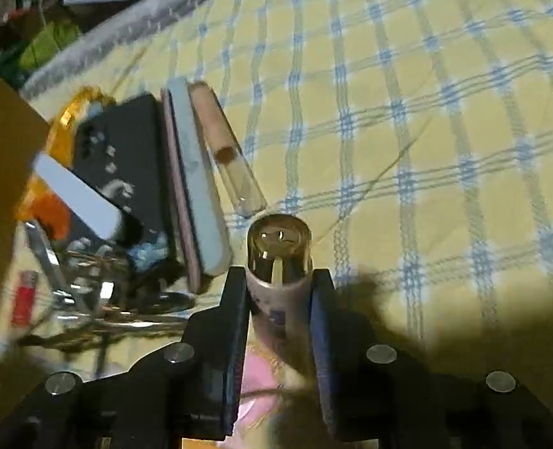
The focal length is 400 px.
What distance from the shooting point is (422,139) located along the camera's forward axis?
177 millimetres

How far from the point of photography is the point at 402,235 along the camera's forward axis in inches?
6.42

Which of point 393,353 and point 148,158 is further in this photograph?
point 148,158

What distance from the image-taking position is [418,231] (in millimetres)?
160

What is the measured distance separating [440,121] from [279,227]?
0.388ft

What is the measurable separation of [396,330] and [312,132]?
116mm

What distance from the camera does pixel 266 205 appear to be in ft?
0.66

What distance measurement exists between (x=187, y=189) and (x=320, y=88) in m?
0.10

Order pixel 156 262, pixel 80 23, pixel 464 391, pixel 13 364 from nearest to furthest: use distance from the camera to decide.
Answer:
1. pixel 464 391
2. pixel 156 262
3. pixel 13 364
4. pixel 80 23

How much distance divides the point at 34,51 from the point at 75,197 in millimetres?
1260

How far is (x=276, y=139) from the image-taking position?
22.0 centimetres

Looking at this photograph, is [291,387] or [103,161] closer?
[291,387]

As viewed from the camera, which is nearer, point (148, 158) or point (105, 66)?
point (148, 158)

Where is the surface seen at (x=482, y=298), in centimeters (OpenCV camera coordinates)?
(7.9, 3.1, 13.6)

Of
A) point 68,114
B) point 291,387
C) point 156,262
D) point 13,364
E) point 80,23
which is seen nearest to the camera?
point 291,387

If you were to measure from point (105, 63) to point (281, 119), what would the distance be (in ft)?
0.94

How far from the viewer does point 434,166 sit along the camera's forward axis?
169 millimetres

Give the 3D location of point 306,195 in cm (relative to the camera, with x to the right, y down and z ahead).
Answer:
(1.5, -1.4, 19.4)

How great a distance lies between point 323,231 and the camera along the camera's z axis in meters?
0.18

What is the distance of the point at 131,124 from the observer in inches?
10.67

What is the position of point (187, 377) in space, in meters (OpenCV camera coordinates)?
(-0.018, 0.032, 0.077)

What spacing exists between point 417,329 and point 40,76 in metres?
0.64

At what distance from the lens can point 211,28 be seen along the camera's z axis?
0.31 m
